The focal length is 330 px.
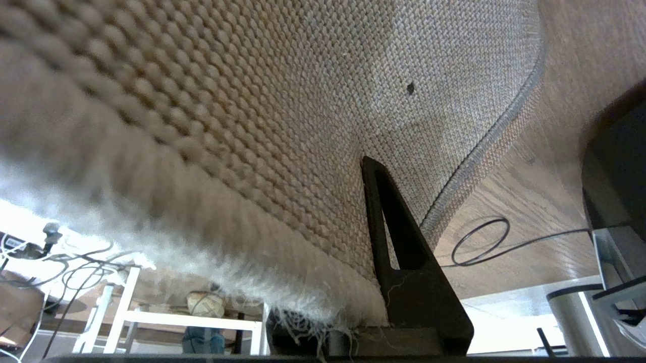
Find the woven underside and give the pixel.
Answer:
(282, 101)

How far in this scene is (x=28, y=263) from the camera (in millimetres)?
824
